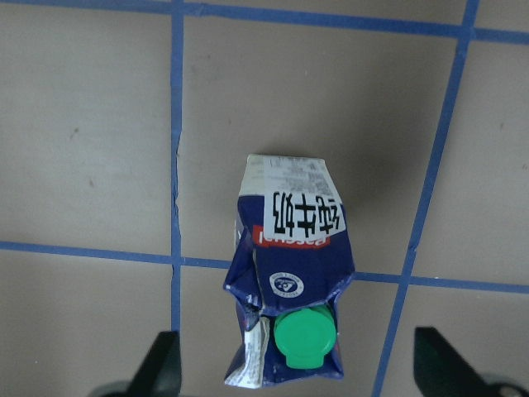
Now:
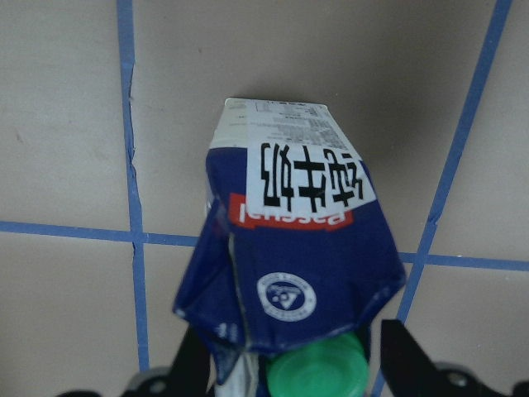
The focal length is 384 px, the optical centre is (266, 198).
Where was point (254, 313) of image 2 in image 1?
[267, 292]
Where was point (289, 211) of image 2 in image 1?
[291, 236]
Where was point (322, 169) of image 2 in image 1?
[314, 209]
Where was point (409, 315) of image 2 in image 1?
[399, 326]
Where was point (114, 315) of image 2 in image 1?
[154, 326]
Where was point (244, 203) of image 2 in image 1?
[262, 231]
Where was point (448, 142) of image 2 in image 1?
[419, 187]
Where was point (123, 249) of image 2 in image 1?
[164, 270]
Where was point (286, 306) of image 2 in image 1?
[286, 290]
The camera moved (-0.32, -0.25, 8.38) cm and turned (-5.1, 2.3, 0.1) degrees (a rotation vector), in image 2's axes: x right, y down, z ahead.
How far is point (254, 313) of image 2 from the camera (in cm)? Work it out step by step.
Same point in image 1: (267, 292)
Lens distortion: small
With the camera's turn undone = (267, 292) rotated by (5.1, -2.3, -0.1) degrees = (252, 257)
Parallax in y = 257 − 313 = -56 px
Pixels from centre = 257 − 198 = 59 px
Depth = (focal length × move down − pixels from centre × move ahead) ÷ parallax = (384 × (-0.25) − 59 × 8.38) ÷ (-56) = (-96 − 494.42) ÷ (-56) = -590.42 ÷ (-56) = 10.5 cm
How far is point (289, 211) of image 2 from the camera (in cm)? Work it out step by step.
Same point in image 1: (291, 236)
Lens distortion: small
With the camera's turn undone = (291, 236) rotated by (5.1, -2.3, -0.1) degrees = (275, 202)
Parallax in x = 275 − 289 = -14 px
Pixels from centre = 275 − 266 = 9 px
Depth = (focal length × move right − pixels from centre × move ahead) ÷ parallax = (384 × (-0.32) − 9 × 8.38) ÷ (-14) = (-122.88 − 75.42) ÷ (-14) = -198.3 ÷ (-14) = 14.2 cm
